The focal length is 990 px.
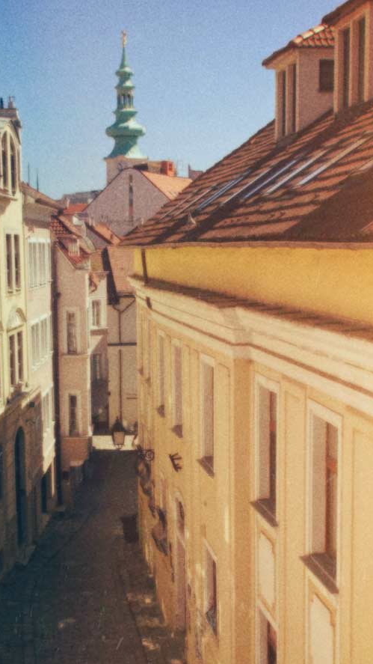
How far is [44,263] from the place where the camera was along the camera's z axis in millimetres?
33576

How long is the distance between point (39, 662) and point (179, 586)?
3126mm

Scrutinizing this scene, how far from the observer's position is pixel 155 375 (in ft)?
70.9

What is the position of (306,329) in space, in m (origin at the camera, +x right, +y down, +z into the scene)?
(1.12, -0.01, 9.40)

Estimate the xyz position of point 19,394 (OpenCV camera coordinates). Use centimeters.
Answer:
(-469, 173, 2744)

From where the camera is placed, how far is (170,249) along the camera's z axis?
18.8 metres

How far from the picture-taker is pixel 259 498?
1282 centimetres

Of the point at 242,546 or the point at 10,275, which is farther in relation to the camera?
the point at 10,275

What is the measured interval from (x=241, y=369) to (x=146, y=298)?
9073 millimetres

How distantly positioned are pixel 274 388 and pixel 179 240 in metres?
5.20

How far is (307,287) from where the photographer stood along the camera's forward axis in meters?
10.6

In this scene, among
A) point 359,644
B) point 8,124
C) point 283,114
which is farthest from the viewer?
point 8,124

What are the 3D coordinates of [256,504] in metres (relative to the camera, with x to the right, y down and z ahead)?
(0.90, 2.22, 12.65)

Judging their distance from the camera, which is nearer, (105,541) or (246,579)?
(246,579)

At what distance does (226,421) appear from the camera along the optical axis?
44.2ft

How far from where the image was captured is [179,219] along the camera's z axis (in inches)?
785

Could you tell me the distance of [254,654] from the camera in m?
13.1

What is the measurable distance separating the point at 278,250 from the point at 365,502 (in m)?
3.90

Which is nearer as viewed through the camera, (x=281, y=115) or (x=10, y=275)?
(x=281, y=115)

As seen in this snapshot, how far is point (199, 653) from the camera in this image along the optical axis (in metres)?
16.6

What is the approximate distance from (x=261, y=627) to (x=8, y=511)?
45.2 ft

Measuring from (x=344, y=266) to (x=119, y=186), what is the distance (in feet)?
185

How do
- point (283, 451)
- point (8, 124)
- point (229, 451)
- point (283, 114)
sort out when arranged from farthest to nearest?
point (8, 124), point (283, 114), point (229, 451), point (283, 451)
